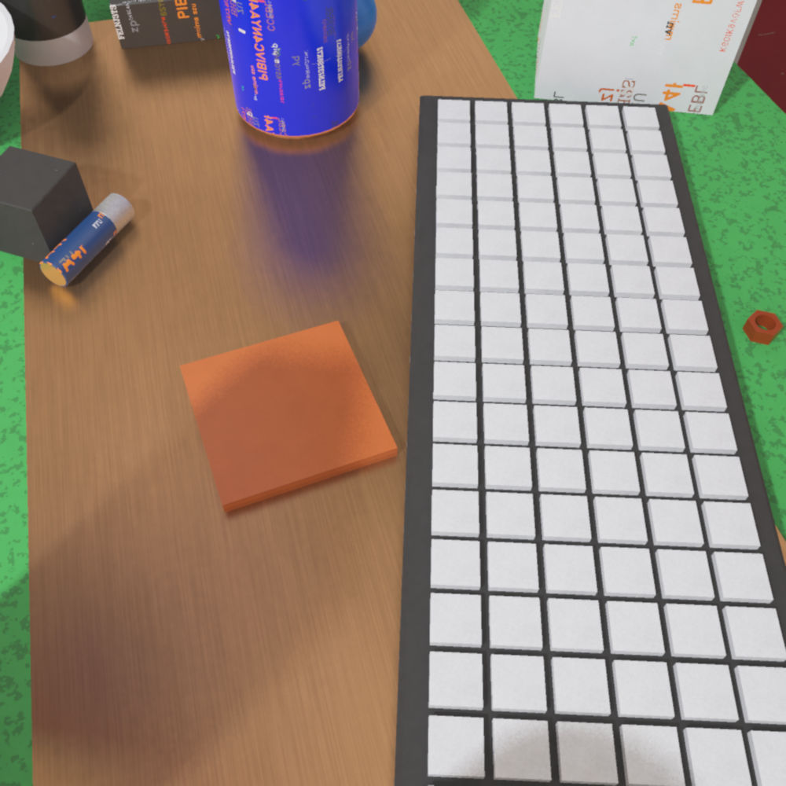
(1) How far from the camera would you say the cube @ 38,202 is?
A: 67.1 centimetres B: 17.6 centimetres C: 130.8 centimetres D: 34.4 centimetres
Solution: D: 34.4 centimetres
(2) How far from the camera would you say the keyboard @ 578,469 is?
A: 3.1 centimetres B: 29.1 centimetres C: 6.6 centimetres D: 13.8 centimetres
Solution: B: 29.1 centimetres
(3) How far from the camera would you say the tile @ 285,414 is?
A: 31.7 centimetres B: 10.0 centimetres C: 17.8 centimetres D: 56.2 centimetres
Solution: A: 31.7 centimetres
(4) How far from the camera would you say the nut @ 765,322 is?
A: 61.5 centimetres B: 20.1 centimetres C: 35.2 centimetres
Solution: C: 35.2 centimetres
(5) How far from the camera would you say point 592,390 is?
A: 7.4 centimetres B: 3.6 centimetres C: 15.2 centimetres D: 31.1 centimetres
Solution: D: 31.1 centimetres
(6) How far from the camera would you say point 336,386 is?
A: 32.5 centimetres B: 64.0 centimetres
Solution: A: 32.5 centimetres
